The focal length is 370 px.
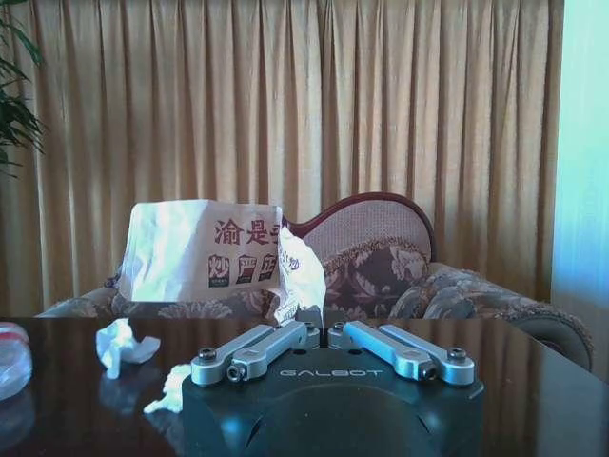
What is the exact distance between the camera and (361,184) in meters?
2.50

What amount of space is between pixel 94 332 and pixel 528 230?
2616 mm

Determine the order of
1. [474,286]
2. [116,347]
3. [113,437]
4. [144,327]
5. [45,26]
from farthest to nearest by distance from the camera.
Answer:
[45,26] > [474,286] > [144,327] > [116,347] > [113,437]

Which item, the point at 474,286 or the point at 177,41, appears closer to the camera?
the point at 474,286

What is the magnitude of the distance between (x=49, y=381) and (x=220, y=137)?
2101 mm

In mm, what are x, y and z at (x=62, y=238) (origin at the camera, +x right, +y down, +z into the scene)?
(-1586, 54, 2454)

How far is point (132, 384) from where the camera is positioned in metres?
0.49

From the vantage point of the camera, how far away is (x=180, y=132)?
241.6 cm

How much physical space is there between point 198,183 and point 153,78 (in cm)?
73.2

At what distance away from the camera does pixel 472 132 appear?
8.086 feet

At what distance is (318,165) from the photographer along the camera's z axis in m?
2.38

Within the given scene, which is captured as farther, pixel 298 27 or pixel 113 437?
pixel 298 27

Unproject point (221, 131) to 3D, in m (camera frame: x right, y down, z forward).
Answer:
(-0.517, -0.642, 2.420)

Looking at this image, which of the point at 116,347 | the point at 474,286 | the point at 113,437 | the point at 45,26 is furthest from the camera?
the point at 45,26

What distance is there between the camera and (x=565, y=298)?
1.97 meters

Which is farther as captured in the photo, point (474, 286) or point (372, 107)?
point (372, 107)

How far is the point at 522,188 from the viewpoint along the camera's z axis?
8.075ft

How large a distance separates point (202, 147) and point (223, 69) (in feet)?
1.70

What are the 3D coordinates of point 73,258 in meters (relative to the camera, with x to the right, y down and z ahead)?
(-1.519, 0.188, 2.470)

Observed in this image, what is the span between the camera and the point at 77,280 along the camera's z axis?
247.6 centimetres

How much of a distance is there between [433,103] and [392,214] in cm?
101.1

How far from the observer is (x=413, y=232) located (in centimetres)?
186.6

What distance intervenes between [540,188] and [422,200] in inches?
30.45
